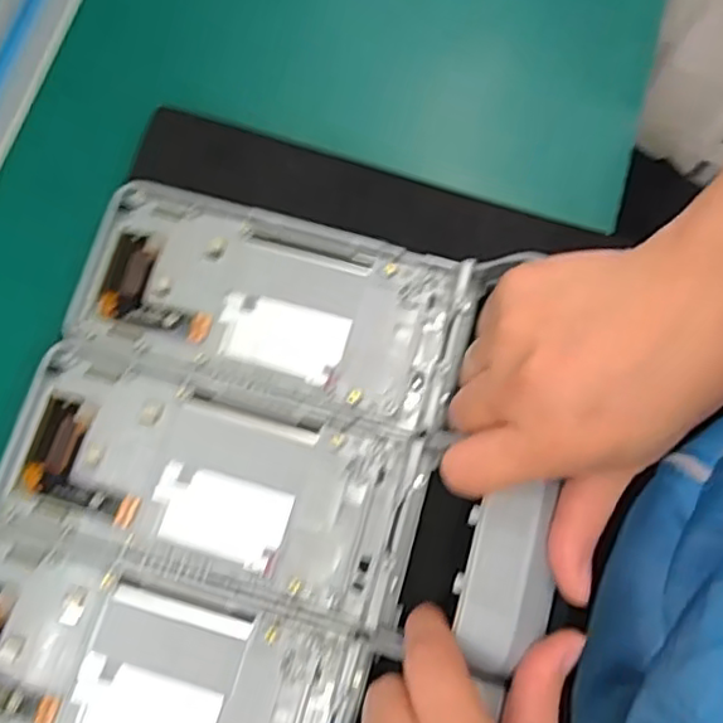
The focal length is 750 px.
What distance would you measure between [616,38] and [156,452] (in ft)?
1.227

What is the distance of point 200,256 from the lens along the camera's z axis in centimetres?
34.4

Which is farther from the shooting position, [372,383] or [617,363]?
[372,383]

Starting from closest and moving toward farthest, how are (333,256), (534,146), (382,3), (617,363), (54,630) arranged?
(617,363), (54,630), (333,256), (382,3), (534,146)

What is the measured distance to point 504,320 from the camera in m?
0.272

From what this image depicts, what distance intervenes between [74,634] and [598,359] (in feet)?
0.755

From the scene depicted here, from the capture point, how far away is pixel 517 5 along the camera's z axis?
44.8 cm

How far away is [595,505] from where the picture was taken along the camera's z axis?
0.893 feet

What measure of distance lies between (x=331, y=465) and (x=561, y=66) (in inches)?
12.25

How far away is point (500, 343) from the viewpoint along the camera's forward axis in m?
0.272

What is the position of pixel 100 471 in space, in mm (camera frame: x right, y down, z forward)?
(-110, 46, 315)

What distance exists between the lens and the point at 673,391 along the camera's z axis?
0.833 ft

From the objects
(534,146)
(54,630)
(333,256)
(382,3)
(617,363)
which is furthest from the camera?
(534,146)

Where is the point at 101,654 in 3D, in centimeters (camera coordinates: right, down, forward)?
(-10.5, 11.8, 30.0)

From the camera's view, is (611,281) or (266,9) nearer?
(611,281)

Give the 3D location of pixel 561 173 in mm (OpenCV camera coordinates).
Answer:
(138, -130, 517)

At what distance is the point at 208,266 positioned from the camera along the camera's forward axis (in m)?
0.344

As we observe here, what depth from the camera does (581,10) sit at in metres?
0.453

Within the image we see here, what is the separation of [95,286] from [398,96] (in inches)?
9.96

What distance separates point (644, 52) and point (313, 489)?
0.354 meters

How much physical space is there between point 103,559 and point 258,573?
2.51 inches

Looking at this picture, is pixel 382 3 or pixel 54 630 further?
pixel 382 3

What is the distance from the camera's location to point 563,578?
0.273 metres
